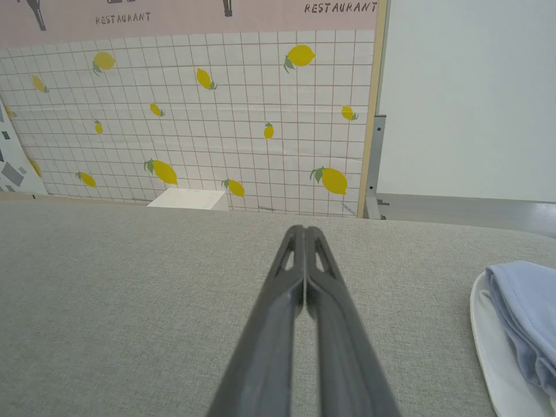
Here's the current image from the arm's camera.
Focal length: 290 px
closer to viewer the surface at (139, 273) vs the surface at (530, 391):
surface at (530, 391)
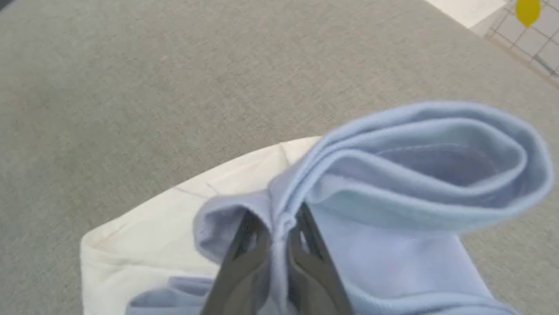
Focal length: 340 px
closer to viewer the surface at (239, 110) vs the surface at (172, 196):
surface at (172, 196)
